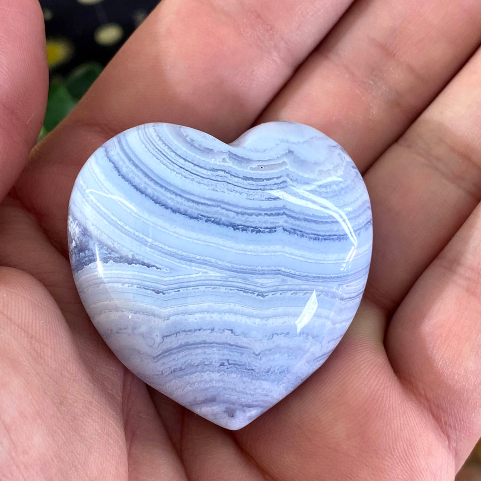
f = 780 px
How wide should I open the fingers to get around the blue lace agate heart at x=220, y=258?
4.6 centimeters.
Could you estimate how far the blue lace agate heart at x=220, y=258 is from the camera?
11.7 centimeters.
